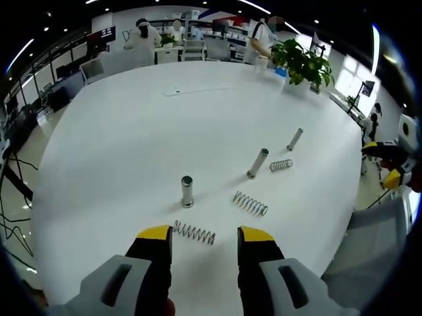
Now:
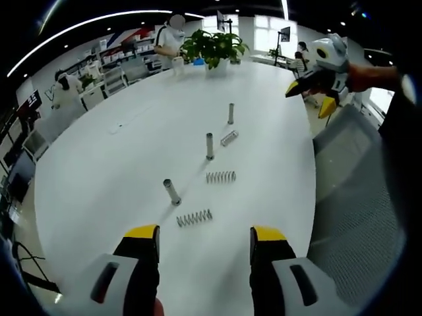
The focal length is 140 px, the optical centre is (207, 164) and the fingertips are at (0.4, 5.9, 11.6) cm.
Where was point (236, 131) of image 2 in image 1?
[291, 162]
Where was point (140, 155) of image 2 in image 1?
[180, 132]
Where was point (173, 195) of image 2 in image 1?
[187, 195]
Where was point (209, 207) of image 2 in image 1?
[216, 231]
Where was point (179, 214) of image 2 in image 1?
[181, 218]
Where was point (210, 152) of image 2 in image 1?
[255, 170]
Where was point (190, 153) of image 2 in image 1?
[232, 159]
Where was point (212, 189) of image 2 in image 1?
[233, 212]
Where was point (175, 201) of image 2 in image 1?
[186, 202]
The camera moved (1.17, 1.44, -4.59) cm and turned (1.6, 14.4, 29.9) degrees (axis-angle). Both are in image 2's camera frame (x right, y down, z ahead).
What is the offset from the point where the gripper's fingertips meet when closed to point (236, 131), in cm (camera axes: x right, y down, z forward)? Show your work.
Same point in image 1: (291, 162)
Lens distortion: too large to triangulate
Depth by eye ≈ 32.1 cm
Right of the camera ≈ 6.9 cm
Down from the camera ≈ -7.7 cm
Offset = (right, down, depth) − fingertips = (6.9, -7.7, 32.1) − (0.4, 5.9, 11.6) = (6.5, -13.6, 20.5) cm
If I closed now, would that point be between the fingertips? no
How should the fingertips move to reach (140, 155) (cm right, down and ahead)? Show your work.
Same point in image 1: (180, 132)
Lens distortion: too large to triangulate
Depth by eye ≈ 30.2 cm
Right of the camera ≈ -15.8 cm
Down from the camera ≈ -2.2 cm
Offset = (right, down, depth) − fingertips = (-15.8, -2.2, 30.2) − (0.4, 5.9, 11.6) = (-16.2, -8.1, 18.6) cm
If I closed now, would that point be between the fingertips? no
